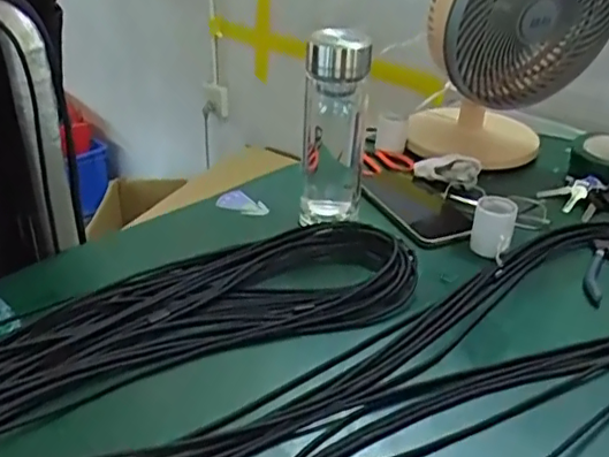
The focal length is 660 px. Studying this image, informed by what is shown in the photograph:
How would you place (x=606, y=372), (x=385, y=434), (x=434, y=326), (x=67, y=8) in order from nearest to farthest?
1. (x=385, y=434)
2. (x=606, y=372)
3. (x=434, y=326)
4. (x=67, y=8)

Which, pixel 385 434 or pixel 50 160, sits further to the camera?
pixel 50 160

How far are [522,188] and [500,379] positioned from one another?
0.399m

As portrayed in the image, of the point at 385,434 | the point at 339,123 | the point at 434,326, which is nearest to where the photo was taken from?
the point at 385,434

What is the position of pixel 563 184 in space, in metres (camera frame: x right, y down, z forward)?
(0.311, -0.052, 0.785)

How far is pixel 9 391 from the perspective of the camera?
47.5 cm

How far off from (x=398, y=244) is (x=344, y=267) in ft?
0.190

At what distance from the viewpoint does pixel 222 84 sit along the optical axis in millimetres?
1780

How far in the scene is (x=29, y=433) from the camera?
45.6 centimetres

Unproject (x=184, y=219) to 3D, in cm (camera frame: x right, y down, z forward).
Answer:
(-13.3, -1.0, 73.0)

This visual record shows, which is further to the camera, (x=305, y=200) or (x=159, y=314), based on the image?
(x=305, y=200)

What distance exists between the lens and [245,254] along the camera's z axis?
0.651 metres

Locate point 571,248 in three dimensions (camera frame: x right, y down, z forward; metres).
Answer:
(0.273, 0.020, 0.669)

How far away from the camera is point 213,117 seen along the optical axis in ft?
6.085

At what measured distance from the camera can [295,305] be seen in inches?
22.95

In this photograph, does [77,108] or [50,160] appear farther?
[77,108]

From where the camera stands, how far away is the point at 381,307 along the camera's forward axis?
23.23 inches

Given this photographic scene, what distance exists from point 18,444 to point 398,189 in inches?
20.15

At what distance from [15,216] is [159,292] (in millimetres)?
160

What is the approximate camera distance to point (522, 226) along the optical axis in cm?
72.4

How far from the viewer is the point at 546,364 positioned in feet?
1.732

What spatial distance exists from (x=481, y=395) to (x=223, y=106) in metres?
1.408

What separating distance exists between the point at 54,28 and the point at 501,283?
0.501m
